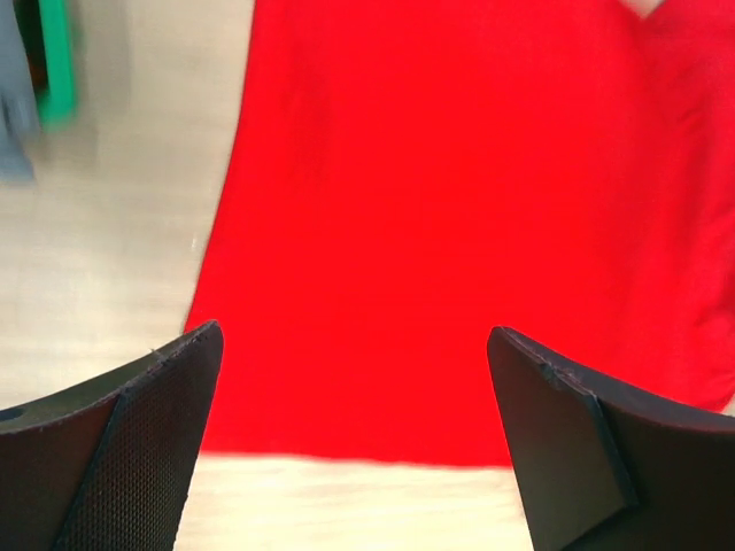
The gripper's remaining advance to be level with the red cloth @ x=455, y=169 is 9.4 in.
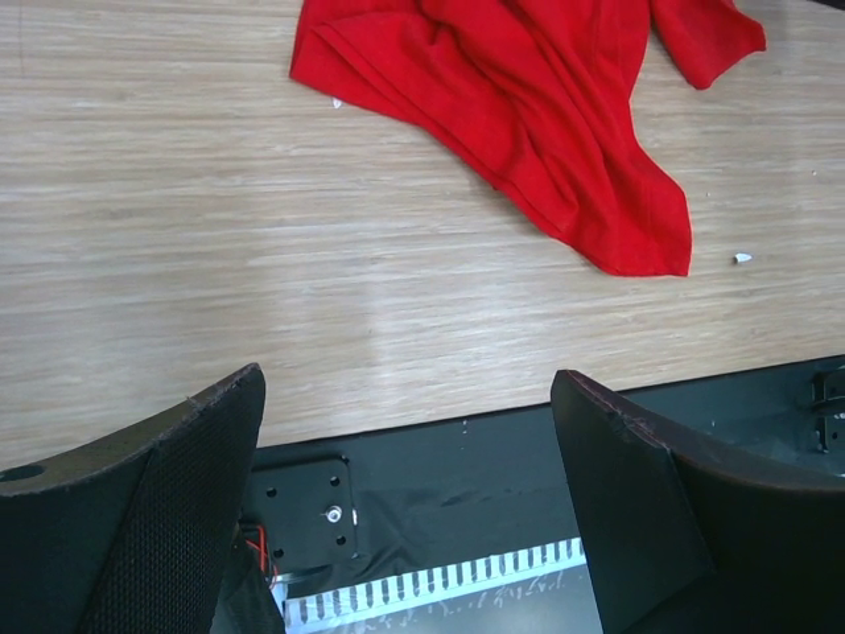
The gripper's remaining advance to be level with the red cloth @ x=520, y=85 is 9.8 in.
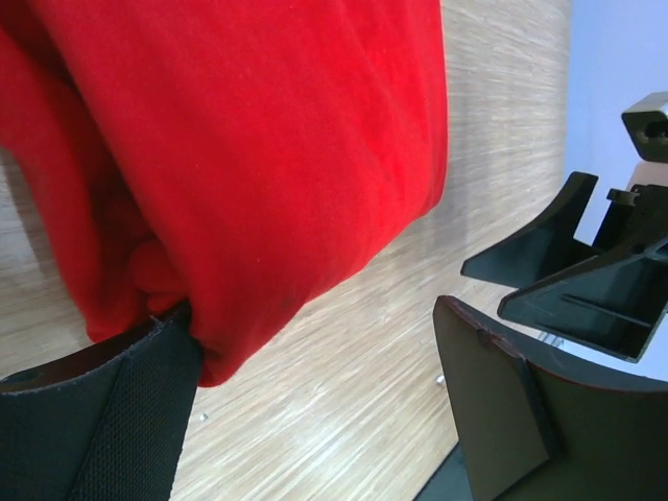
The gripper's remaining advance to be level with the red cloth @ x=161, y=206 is 0.3 in.
